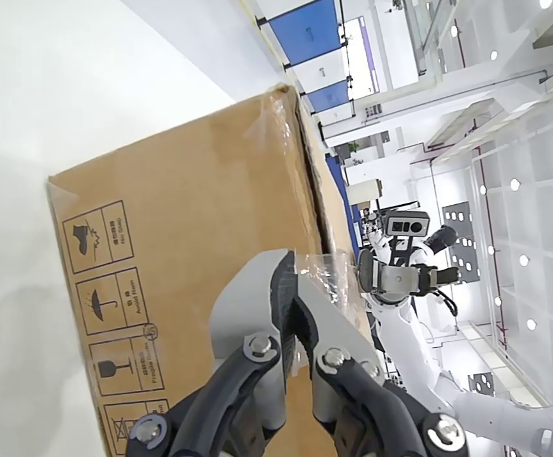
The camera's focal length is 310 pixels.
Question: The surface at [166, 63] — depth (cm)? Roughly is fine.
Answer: Around 40cm.

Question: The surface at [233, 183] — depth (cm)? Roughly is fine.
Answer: Around 17cm.

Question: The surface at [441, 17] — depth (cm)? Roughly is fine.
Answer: Around 660cm.

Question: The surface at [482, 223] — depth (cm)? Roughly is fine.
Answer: Around 784cm.

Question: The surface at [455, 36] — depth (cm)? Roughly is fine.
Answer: Around 737cm.

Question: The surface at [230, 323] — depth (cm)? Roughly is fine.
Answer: Around 9cm.

